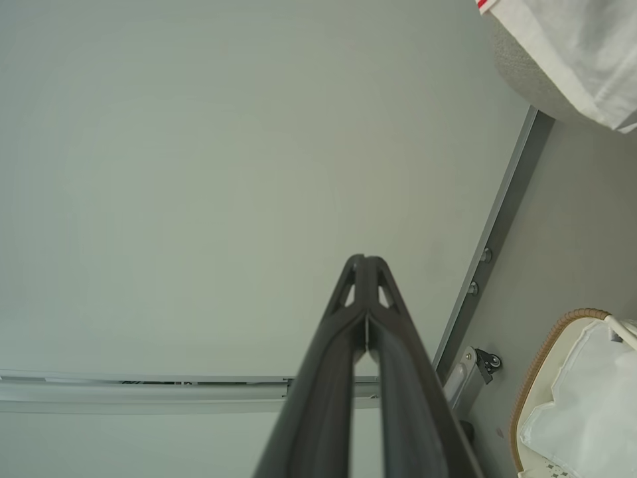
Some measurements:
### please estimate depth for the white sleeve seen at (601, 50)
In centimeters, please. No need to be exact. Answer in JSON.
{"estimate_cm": 11}

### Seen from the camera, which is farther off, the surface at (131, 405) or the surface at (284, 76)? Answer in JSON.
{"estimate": "surface at (131, 405)"}

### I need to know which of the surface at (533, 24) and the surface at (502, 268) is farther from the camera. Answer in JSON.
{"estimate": "surface at (502, 268)"}

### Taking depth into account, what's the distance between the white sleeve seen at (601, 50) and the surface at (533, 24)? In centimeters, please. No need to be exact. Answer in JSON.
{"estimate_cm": 8}

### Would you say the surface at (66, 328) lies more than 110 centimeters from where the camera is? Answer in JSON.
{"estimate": false}

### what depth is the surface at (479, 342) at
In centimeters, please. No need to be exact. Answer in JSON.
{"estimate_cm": 80}

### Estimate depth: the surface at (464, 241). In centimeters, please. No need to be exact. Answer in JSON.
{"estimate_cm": 70}

